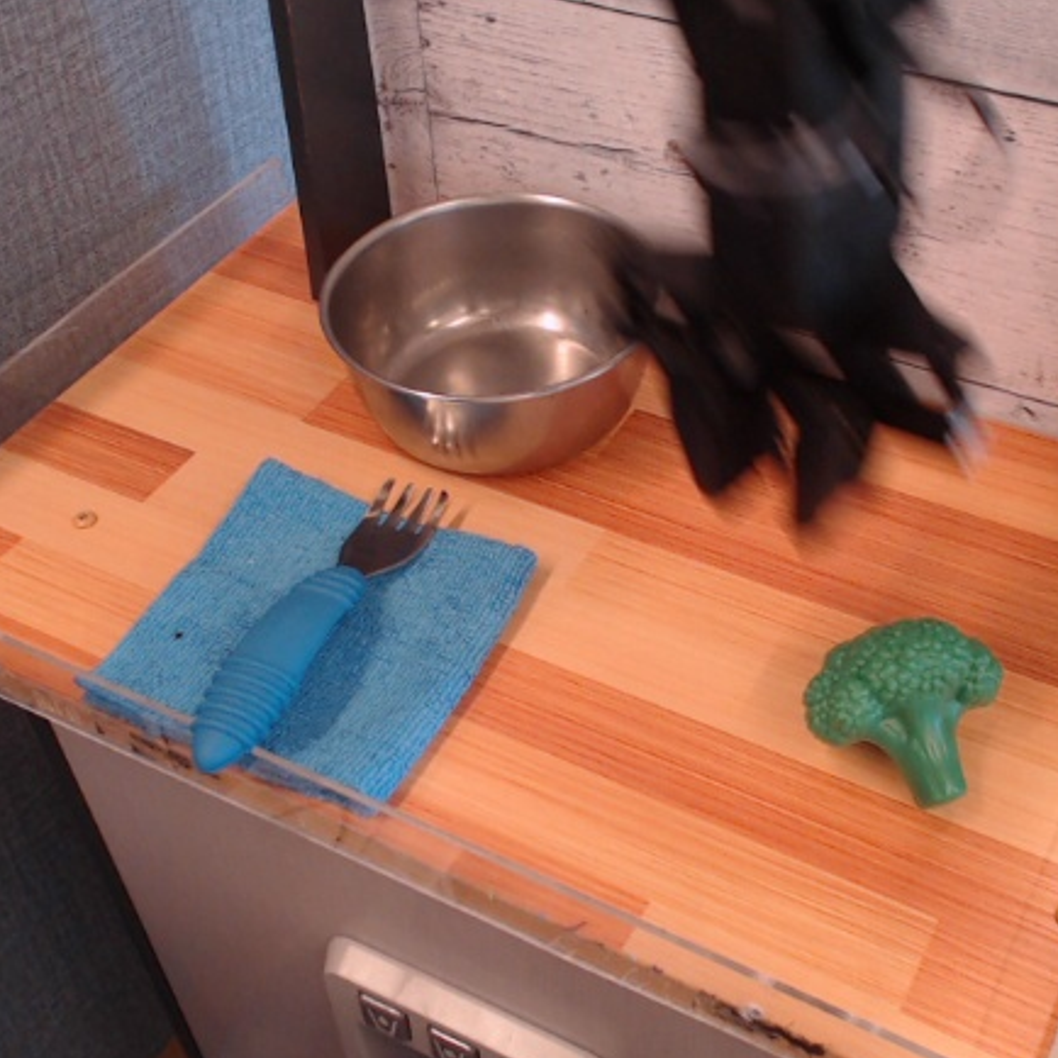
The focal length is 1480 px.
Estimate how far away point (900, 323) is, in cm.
34.5
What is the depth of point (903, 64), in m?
0.316
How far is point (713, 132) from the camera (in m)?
0.320
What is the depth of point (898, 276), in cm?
35.9
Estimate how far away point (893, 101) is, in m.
0.333
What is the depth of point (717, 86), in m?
0.311
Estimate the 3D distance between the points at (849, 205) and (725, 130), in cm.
3.5
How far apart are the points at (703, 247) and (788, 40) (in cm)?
8.6
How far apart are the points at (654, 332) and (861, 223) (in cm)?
6.7
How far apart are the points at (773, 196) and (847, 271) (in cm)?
3.8
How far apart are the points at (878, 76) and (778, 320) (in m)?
0.061
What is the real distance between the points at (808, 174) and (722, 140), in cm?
2.2
